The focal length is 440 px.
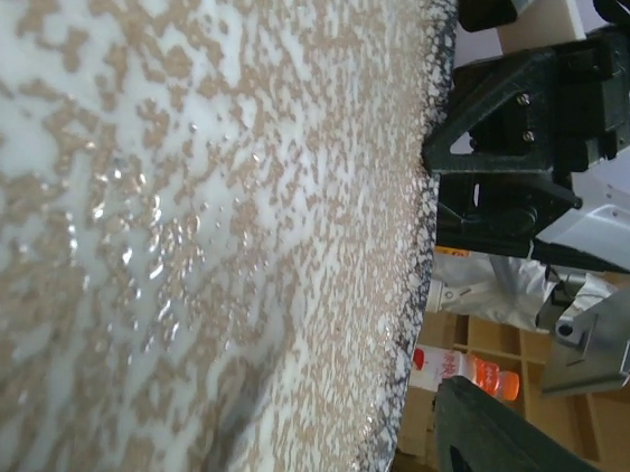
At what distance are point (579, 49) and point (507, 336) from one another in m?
2.671

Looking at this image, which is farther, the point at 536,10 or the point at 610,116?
the point at 536,10

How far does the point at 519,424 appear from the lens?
68 mm

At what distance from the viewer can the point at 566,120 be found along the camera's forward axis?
24.3cm

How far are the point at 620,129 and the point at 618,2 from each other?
85 millimetres

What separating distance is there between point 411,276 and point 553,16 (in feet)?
0.574

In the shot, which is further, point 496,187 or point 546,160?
point 496,187

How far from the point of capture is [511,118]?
0.820 ft

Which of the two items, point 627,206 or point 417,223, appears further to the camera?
point 627,206

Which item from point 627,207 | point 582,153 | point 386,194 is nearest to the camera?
point 386,194

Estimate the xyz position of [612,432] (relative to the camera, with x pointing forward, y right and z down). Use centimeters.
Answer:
(227.6, 155.5, 102.6)

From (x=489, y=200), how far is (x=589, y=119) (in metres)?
0.156

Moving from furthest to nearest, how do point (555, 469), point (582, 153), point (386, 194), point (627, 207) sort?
point (627, 207), point (582, 153), point (386, 194), point (555, 469)

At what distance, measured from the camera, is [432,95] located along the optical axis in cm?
23.6

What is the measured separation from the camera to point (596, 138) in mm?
243

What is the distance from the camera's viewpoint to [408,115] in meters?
0.204

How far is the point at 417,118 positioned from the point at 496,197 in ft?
0.655

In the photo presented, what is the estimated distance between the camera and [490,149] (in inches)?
10.71

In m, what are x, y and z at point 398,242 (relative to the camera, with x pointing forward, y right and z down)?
(0.208, 0.039, 0.003)

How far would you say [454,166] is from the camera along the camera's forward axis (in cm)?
24.6

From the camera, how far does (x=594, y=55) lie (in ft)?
0.743

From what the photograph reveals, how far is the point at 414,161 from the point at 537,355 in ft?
8.914

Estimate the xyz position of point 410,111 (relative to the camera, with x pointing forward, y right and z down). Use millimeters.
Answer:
(205, 44, -58)
